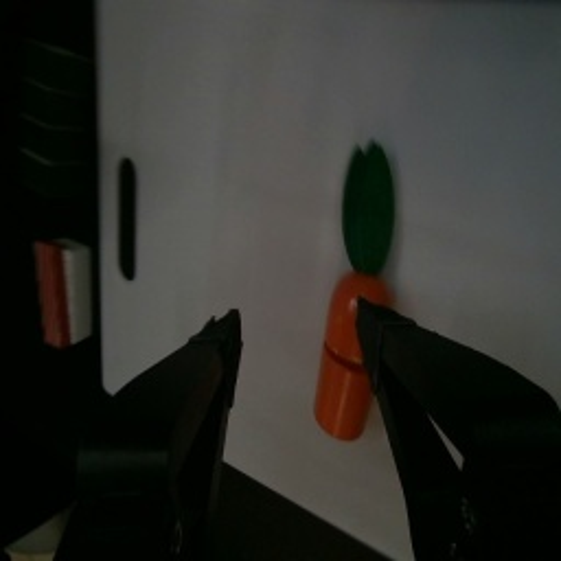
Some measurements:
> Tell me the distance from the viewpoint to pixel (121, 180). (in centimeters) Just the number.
30.4
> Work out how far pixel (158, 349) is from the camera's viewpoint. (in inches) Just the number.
12.4
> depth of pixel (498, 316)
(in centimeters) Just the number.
18.9
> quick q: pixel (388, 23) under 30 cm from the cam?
yes
